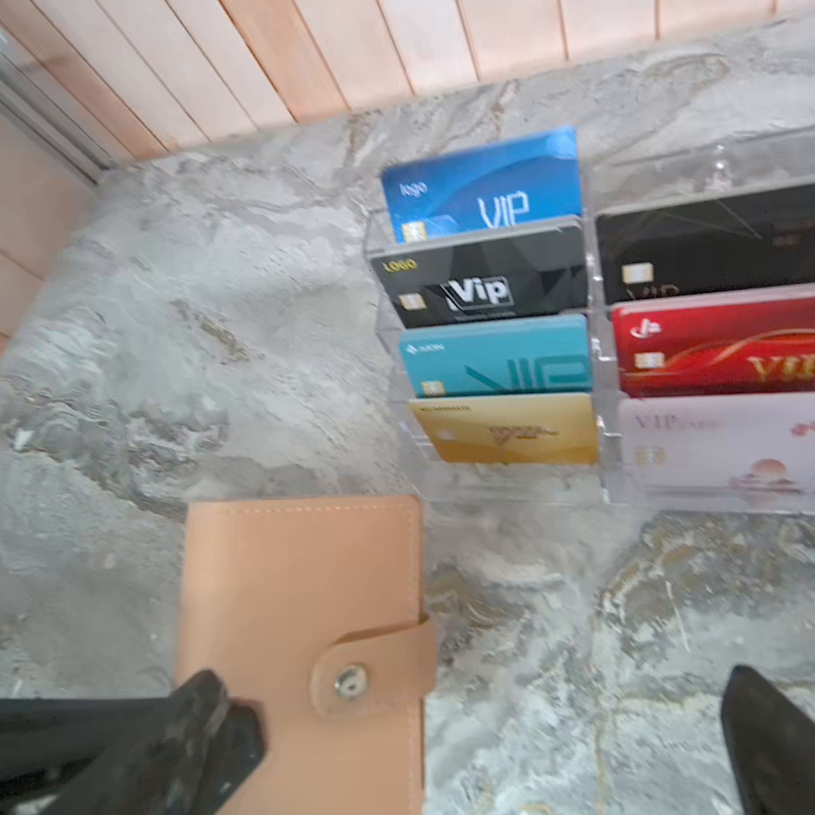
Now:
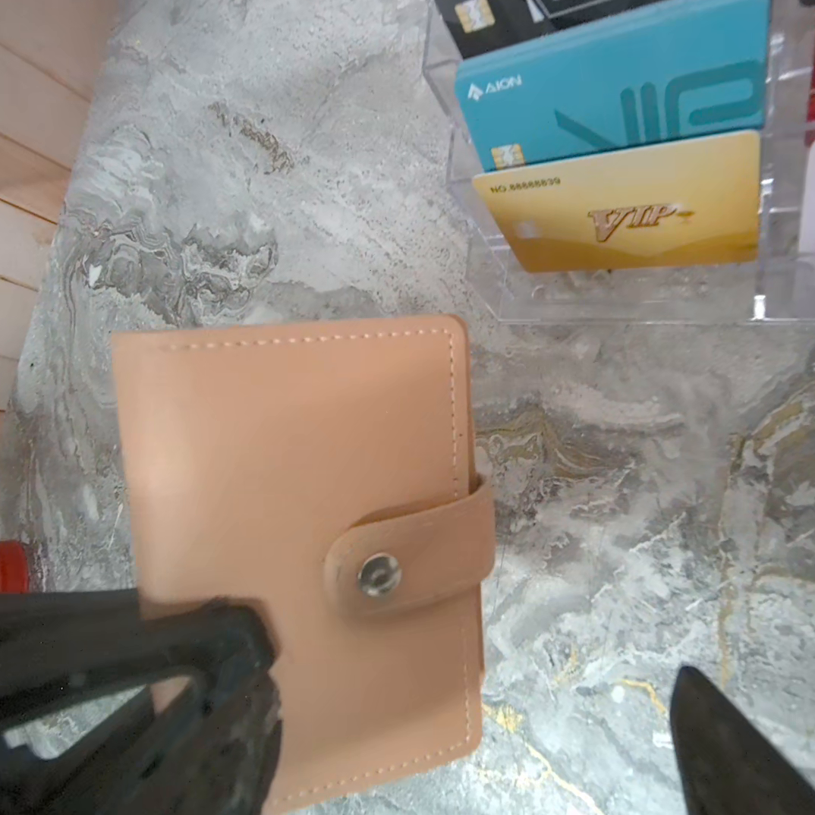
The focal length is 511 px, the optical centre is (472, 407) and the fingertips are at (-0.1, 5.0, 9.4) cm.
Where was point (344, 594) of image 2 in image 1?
[324, 698]
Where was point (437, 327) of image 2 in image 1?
[402, 502]
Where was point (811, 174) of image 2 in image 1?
[622, 419]
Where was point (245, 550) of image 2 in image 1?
[255, 661]
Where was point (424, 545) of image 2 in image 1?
[386, 660]
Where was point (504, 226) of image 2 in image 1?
[429, 431]
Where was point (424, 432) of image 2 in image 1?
[390, 577]
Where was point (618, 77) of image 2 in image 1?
[505, 352]
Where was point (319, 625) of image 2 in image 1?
[302, 726]
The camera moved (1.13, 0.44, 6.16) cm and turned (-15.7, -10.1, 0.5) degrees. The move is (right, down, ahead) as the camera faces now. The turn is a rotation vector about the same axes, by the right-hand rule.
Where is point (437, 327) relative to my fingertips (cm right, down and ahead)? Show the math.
Same point in image 1: (402, 502)
Lens distortion: small, but non-square pixels can throw off triangulation
Depth by eye ~ 11.2 cm
Right of the camera ~ -0.8 cm
Down from the camera ~ -1.6 cm
From the fingertips = (right, down, depth) - fingertips = (-0.8, -1.6, 11.2) - (-0.1, 5.0, 9.4) = (-0.7, -6.6, 1.8) cm
Between the fingers? no
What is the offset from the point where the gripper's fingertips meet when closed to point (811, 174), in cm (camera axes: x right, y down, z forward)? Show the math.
Same point in image 1: (622, 419)
Lens distortion: small, but non-square pixels can throw off triangulation
Depth by eye ~ 13.2 cm
Right of the camera ~ 8.8 cm
Down from the camera ~ -5.7 cm
From the fingertips = (right, down, depth) - fingertips = (8.8, -5.7, 13.2) - (-0.1, 5.0, 9.4) = (8.9, -10.7, 3.8) cm
Between the fingers? no
